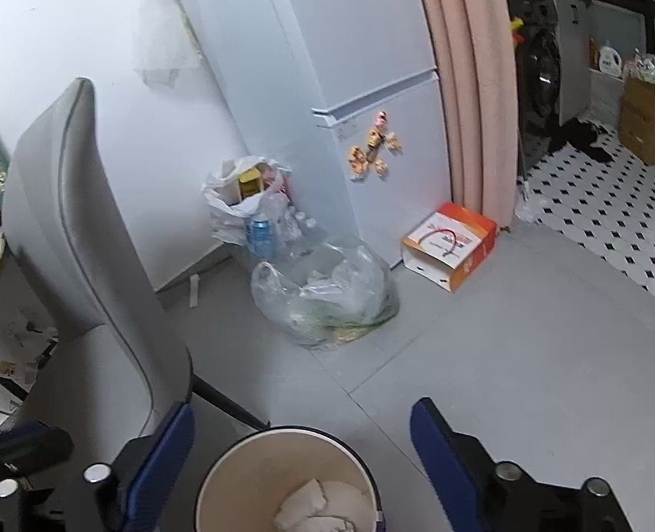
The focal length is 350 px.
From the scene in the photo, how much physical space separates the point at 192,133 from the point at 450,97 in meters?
0.844

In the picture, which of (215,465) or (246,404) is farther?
(246,404)

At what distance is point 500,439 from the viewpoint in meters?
0.670

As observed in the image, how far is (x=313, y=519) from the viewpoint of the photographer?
18.89 inches

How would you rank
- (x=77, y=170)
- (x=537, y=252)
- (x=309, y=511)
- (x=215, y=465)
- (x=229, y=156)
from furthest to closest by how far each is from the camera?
(x=229, y=156)
(x=537, y=252)
(x=309, y=511)
(x=215, y=465)
(x=77, y=170)

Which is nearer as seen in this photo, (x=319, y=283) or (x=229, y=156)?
(x=319, y=283)

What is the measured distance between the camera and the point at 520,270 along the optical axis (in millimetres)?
1007

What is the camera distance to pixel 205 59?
927 mm

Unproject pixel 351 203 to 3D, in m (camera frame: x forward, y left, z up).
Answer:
(0.896, -0.062, 0.164)

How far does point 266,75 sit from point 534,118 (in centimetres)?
124.0

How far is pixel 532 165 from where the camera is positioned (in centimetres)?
143.2

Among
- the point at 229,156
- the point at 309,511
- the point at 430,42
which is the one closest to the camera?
the point at 309,511

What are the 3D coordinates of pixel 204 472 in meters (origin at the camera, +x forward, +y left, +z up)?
(0.764, 0.323, -0.544)

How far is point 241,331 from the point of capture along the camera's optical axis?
43.46 inches

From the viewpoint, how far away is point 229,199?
1.104 metres

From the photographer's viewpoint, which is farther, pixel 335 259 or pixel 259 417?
pixel 335 259

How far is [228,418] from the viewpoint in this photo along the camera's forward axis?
2.865 feet

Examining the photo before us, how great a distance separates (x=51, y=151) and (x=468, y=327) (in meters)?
1.004

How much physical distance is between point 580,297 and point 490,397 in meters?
0.469

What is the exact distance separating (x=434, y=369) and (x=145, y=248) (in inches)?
41.97

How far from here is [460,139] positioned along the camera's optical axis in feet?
3.253

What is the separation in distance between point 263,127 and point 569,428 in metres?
1.172

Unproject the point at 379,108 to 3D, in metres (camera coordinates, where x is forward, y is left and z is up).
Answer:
(0.808, -0.135, 0.400)
